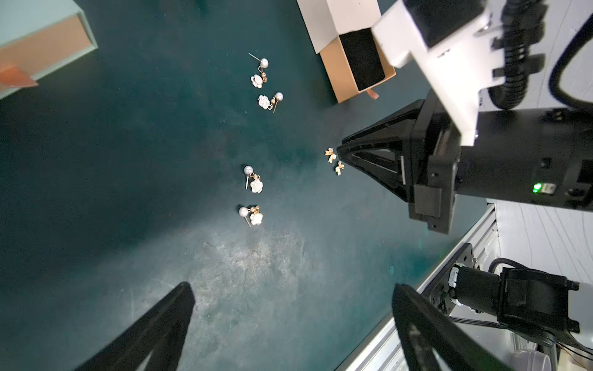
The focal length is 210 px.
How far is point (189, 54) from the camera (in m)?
0.163
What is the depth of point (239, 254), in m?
0.178
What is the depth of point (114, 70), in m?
0.138
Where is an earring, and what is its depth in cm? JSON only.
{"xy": [256, 184], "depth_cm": 18.6}
